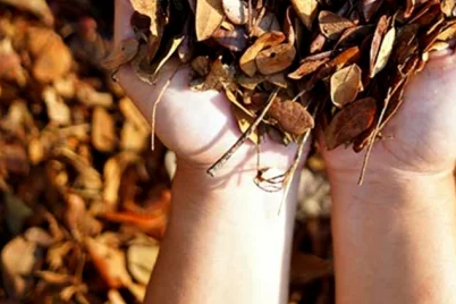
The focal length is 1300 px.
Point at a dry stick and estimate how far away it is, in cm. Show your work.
Location: (242, 137)
Edge pixels: (210, 176), (278, 89)
Span in the image = √((278 - 210)² + (176 - 89)²) = 110 px
Physical span ≈ 5.0 cm
Distance = focal length × physical span / span in the image = 1300 × 5.0 / 110 = 59.1 cm
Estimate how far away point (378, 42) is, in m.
0.551
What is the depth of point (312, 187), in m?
0.684
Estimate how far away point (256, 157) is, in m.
0.589
